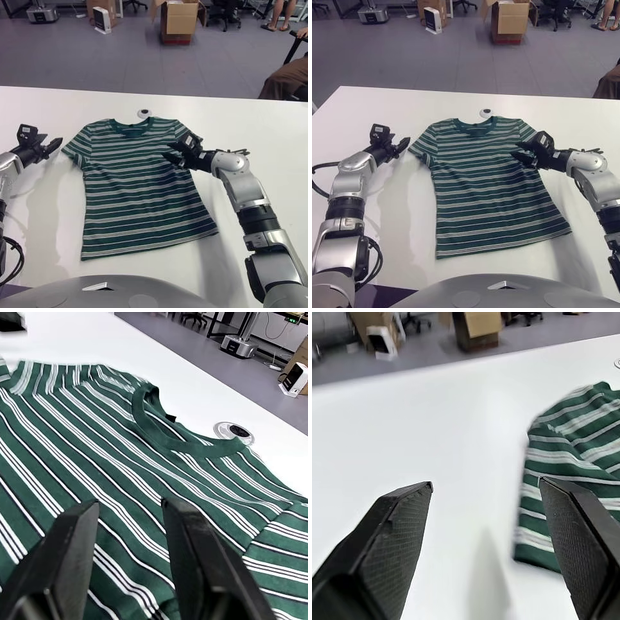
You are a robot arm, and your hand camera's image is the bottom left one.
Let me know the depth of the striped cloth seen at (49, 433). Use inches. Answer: 8.1 in
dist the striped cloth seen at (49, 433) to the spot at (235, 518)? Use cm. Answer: 20.6 cm
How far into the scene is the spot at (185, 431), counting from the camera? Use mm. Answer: 258 mm
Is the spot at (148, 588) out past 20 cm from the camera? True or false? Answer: False
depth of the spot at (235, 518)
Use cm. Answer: 18.0 cm
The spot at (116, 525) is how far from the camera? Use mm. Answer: 148 mm
